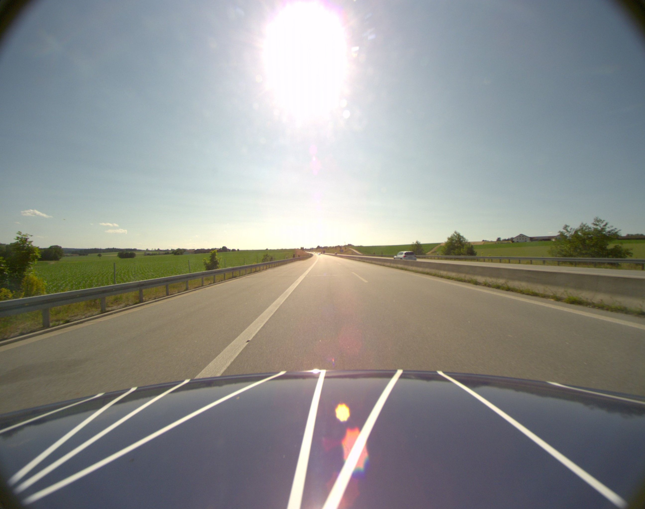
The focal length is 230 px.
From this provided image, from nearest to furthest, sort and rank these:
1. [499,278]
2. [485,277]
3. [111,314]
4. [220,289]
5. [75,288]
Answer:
[111,314], [499,278], [485,277], [220,289], [75,288]

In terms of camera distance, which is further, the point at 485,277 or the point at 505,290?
the point at 485,277

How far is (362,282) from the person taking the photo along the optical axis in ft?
40.7

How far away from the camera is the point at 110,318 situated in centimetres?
647

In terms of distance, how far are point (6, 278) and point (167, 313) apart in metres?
7.69

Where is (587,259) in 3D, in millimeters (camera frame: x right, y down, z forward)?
(21010, 160, 18023)

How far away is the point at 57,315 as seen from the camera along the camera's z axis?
6.43 meters

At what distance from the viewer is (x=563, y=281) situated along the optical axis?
6.56 metres

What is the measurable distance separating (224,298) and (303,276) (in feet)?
25.3

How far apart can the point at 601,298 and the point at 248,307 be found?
949 cm

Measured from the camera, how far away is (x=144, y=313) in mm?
7078

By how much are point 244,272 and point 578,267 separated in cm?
2734

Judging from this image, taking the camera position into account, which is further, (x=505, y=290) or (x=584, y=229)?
(x=584, y=229)

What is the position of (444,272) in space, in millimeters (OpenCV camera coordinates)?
(6966, 890, 13042)

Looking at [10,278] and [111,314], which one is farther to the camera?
[10,278]

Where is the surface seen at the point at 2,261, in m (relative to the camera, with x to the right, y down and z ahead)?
(-12.22, 0.16, 8.61)

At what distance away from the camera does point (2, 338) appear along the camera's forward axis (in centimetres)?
481

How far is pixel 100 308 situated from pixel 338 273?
45.0ft

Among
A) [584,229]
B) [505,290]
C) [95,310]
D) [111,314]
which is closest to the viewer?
[111,314]

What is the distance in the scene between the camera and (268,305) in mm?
7510

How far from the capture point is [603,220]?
21.3m

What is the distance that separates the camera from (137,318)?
6394 millimetres

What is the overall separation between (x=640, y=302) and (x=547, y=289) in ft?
6.72
